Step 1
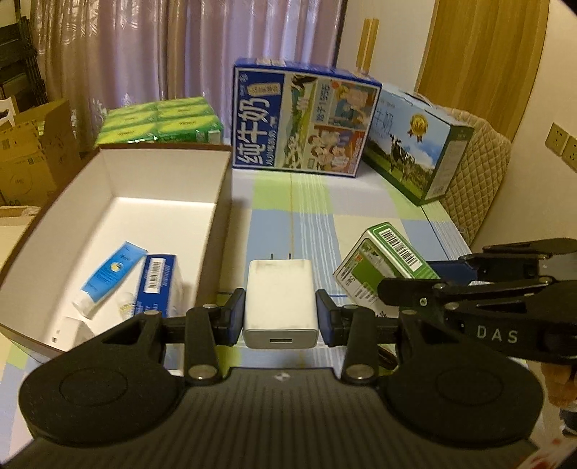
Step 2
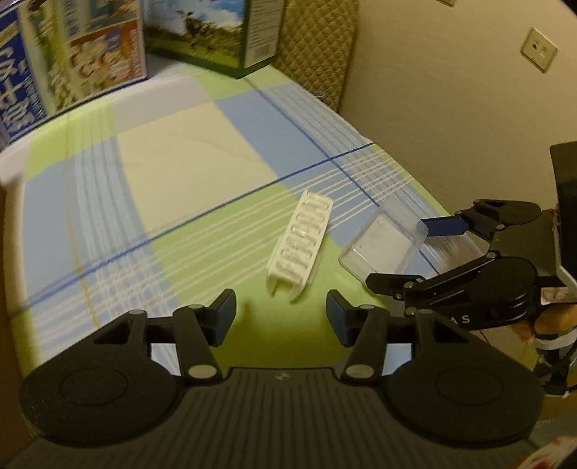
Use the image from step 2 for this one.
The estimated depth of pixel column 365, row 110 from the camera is 81.0 centimetres.
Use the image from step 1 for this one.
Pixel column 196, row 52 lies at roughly 100.4 centimetres from the camera.
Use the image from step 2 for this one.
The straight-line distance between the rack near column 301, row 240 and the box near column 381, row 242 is 10.5 centimetres.
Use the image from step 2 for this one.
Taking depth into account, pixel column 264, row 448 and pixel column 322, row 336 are 16.7 centimetres apart.
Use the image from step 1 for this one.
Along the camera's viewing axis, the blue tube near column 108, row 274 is 29.9 centimetres out.
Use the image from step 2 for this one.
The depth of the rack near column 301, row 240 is 18.9 centimetres.
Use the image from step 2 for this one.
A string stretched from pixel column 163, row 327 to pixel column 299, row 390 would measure 5.9 centimetres.
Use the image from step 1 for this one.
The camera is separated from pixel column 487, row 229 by 82.7 centimetres.
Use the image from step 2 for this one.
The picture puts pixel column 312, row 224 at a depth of 19.6 centimetres.
